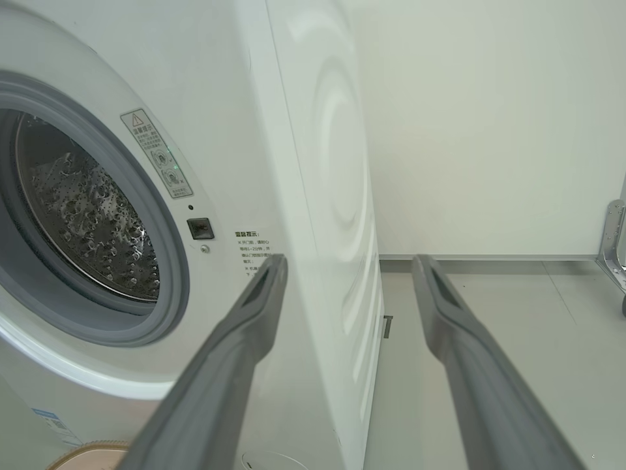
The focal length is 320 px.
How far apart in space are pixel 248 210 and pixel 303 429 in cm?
27.7

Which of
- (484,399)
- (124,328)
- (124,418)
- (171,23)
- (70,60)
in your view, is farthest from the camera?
(124,418)

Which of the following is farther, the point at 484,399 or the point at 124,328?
the point at 124,328

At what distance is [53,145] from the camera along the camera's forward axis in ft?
1.462

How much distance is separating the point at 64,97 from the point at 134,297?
28.9cm

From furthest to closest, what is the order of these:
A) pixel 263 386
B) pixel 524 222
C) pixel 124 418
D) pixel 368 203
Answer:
pixel 524 222 → pixel 368 203 → pixel 124 418 → pixel 263 386

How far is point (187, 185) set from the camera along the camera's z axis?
0.280m

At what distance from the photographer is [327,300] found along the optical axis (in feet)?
1.115

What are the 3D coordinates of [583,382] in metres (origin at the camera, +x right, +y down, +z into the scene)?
(0.500, 0.272, 0.529)

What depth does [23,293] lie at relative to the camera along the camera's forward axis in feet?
1.398

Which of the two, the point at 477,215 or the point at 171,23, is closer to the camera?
the point at 171,23

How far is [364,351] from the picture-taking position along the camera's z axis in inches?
20.24

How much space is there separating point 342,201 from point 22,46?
1.058 feet

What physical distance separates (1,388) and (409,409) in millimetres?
1014

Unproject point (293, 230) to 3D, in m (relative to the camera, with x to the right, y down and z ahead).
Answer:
(-0.017, -0.004, 0.262)

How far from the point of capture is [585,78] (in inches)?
24.29

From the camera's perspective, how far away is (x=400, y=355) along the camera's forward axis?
679 mm

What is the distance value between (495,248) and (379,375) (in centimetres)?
46.4

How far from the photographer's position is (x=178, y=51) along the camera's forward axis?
22.0 cm

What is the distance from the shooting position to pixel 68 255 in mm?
483

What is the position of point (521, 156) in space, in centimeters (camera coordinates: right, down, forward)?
(47.5, -18.0, 71.0)

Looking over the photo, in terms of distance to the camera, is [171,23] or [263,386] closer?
[171,23]

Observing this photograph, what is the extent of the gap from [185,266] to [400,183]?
622 mm
